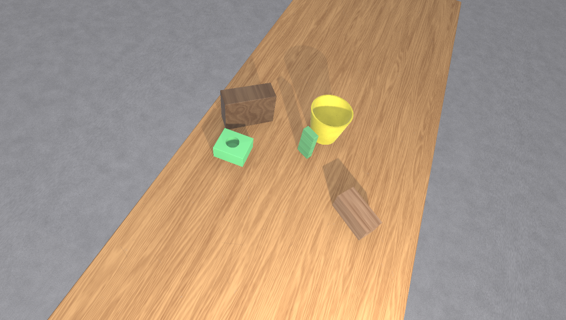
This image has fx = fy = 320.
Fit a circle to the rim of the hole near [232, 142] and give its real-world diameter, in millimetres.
27
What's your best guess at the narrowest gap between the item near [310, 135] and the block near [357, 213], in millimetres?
111
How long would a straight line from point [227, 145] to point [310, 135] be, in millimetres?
173
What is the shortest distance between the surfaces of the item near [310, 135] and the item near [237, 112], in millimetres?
90
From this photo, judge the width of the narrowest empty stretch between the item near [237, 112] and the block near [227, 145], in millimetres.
18
